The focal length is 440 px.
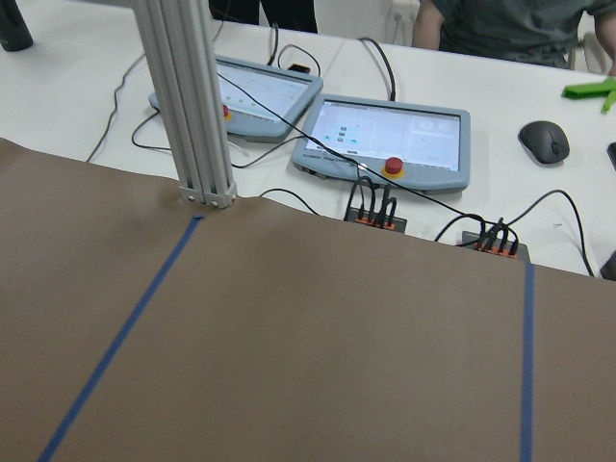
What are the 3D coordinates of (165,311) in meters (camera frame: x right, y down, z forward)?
(-0.154, 0.087, 0.475)

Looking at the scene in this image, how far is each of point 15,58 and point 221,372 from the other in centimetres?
101.4

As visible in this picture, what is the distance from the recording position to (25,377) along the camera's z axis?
0.43 metres

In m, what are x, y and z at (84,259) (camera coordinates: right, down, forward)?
(-0.263, 0.035, 0.520)

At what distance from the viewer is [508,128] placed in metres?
0.86

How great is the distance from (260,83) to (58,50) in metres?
0.54

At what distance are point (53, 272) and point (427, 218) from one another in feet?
1.70

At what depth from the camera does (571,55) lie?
136.4 cm

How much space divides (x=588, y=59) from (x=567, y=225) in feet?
3.20

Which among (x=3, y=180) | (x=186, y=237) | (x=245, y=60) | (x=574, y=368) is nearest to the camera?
(x=574, y=368)

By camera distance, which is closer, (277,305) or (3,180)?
(277,305)

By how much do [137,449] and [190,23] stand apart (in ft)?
1.23

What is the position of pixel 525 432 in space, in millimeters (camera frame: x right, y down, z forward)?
(192, 181, 394)

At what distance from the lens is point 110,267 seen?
51.3 centimetres

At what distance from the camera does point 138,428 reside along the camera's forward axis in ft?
1.30

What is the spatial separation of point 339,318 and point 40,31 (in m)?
1.15

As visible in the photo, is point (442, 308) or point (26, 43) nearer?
point (442, 308)

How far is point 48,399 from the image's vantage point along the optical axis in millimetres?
412

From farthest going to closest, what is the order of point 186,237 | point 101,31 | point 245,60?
point 101,31 → point 245,60 → point 186,237

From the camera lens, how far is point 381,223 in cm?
64.0

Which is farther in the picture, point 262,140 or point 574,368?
point 262,140

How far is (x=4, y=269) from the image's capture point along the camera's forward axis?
0.51m

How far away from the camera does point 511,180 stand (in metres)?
0.76
